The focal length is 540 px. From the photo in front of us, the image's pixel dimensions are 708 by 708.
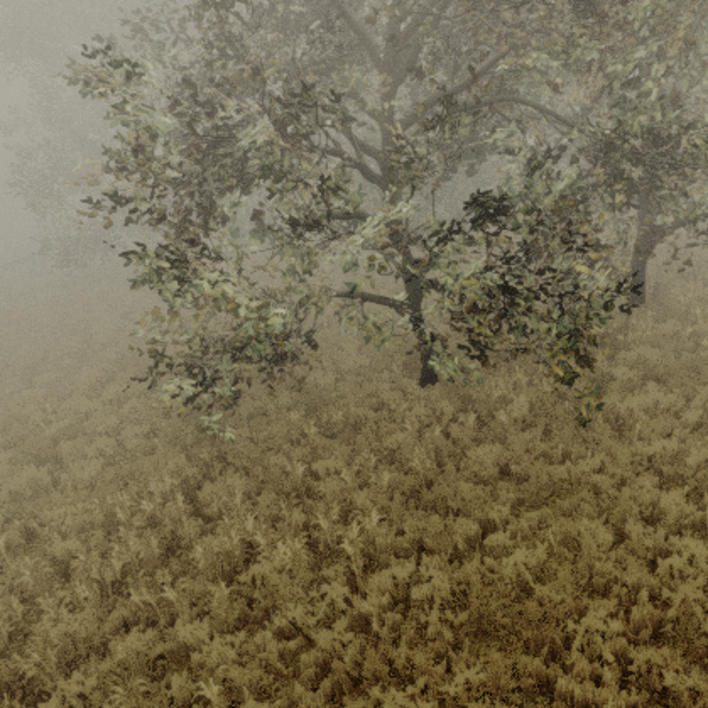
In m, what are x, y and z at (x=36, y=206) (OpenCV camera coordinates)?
(-14.94, -7.03, 28.35)

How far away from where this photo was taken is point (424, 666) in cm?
584

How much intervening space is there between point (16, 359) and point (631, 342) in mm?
19344

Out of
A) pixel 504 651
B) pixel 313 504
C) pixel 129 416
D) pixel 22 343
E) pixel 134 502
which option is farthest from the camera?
pixel 22 343

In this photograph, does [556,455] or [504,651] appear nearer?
[504,651]

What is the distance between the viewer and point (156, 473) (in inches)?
397

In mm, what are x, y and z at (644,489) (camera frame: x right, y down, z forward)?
(4255, 1983, 7376)

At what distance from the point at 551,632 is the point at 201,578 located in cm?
456

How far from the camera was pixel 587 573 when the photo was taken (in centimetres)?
604

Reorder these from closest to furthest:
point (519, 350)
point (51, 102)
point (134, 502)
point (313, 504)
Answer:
point (519, 350) → point (313, 504) → point (134, 502) → point (51, 102)

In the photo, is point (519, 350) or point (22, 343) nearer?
point (519, 350)

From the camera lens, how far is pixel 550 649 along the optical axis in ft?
19.0

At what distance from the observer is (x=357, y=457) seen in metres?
9.19

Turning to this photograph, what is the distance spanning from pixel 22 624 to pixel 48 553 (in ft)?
5.45

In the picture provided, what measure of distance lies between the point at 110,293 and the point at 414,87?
20.1 metres

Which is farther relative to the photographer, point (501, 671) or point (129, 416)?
point (129, 416)

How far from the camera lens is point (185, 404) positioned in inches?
377

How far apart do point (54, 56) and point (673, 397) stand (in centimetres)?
3077

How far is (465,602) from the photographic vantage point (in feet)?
20.4

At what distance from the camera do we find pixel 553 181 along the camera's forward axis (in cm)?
930

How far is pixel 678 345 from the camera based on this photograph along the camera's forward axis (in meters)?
11.1

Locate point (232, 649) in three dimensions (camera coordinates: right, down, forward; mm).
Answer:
(-1356, 3426, 6501)

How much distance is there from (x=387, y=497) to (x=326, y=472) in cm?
176
